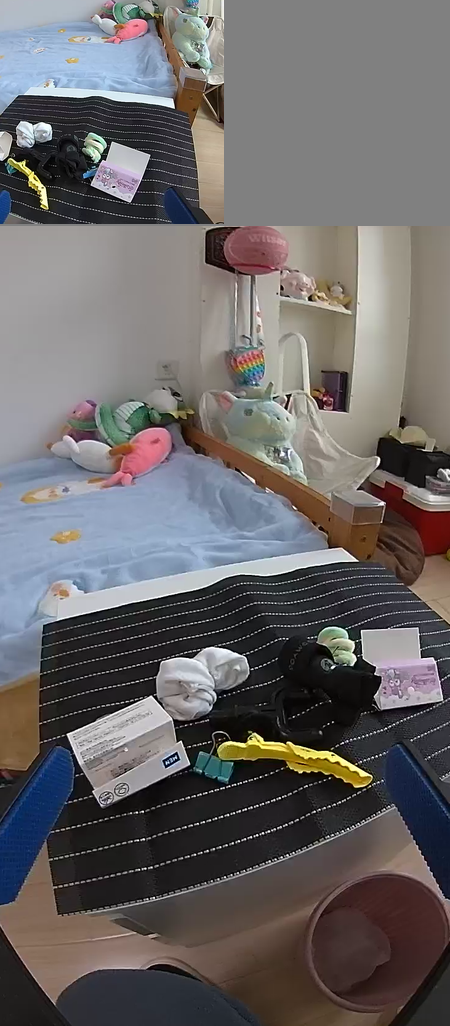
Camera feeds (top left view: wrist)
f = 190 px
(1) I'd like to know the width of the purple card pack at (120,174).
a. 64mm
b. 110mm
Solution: a. 64mm
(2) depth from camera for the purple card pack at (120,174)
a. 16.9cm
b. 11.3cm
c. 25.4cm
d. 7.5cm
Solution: c. 25.4cm
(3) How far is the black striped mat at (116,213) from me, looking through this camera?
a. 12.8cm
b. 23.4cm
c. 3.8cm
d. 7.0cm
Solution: b. 23.4cm
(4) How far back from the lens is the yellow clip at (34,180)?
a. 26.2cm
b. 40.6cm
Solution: a. 26.2cm
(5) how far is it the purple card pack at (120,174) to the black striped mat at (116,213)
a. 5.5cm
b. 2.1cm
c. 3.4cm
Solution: a. 5.5cm
